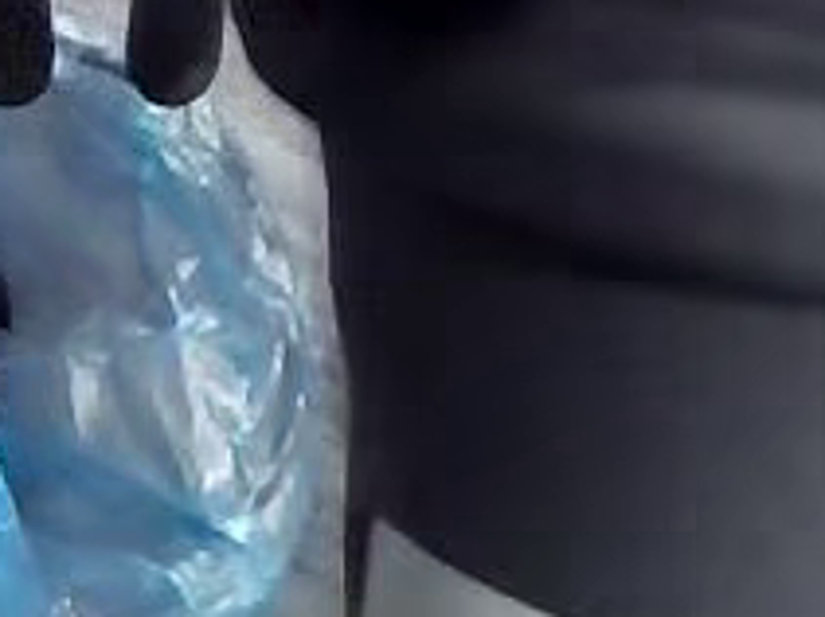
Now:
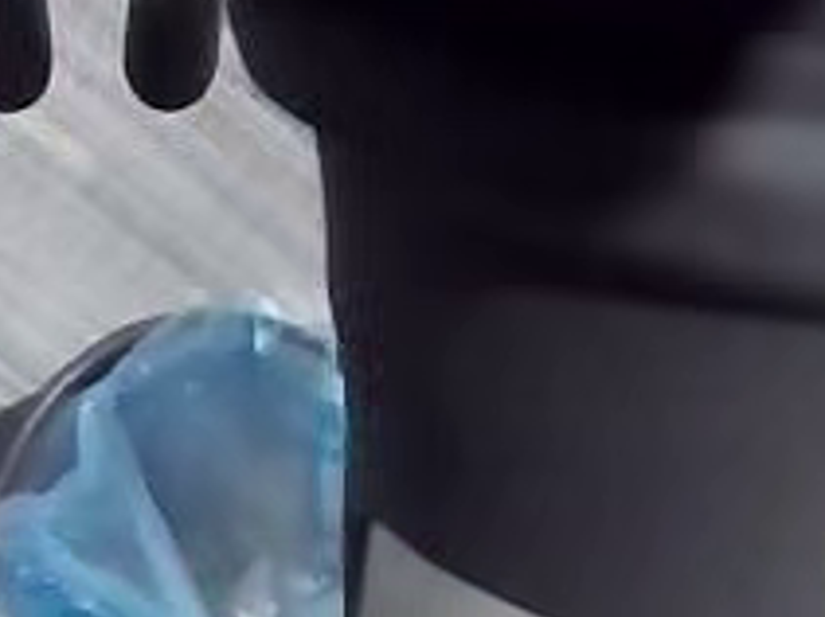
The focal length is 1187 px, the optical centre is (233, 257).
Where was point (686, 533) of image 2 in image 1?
on the gripper
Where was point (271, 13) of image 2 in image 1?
on the gripper
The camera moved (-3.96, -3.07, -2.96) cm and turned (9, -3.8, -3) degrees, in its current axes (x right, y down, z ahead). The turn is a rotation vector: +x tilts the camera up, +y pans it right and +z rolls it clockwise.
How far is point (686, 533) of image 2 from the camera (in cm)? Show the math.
In image 1: it moves with the camera, so can't triangulate
Estimated depth: about 6.7 cm
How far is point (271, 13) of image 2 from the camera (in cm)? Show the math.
In image 1: it moves with the camera, so can't triangulate
Estimated depth: about 6.5 cm
